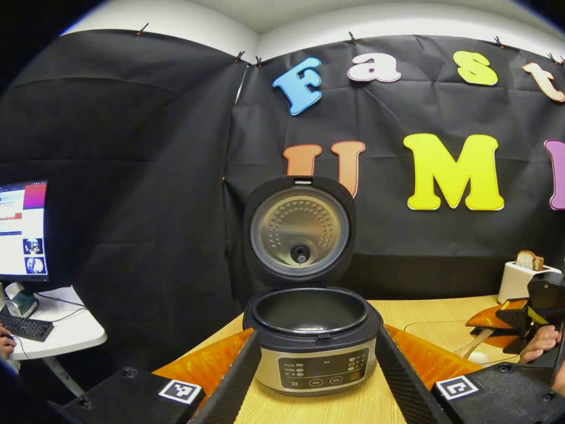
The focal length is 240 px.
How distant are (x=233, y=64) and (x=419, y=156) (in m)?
1.06

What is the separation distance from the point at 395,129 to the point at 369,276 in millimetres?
569

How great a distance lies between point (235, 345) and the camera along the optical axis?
11.5 centimetres

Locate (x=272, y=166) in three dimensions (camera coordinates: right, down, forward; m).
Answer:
(-0.041, -0.203, 0.907)

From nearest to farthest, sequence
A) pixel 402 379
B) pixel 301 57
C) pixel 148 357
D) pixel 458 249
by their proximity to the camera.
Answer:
pixel 402 379, pixel 458 249, pixel 148 357, pixel 301 57

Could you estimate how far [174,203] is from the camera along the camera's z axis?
0.85 meters

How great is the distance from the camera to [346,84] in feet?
2.61

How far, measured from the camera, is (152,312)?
2.435 feet

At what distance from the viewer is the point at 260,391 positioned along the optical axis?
0.27 metres

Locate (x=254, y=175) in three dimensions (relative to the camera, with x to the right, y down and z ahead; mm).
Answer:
(-114, -166, 924)

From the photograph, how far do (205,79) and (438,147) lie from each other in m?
1.03

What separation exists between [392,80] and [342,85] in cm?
20.5

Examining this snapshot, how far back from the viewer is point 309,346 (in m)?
0.23

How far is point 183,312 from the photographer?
82.0 cm

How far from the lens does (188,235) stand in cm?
87.6

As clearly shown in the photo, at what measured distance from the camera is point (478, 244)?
20.20 inches

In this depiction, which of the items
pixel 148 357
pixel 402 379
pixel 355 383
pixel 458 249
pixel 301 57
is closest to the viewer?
pixel 402 379

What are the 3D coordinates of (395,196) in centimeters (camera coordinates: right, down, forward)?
(35.2, -6.0, 67.4)

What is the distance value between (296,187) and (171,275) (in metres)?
0.70

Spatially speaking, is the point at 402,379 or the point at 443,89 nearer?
the point at 402,379

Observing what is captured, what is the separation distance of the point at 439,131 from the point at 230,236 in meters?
0.90

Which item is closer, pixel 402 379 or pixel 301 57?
pixel 402 379
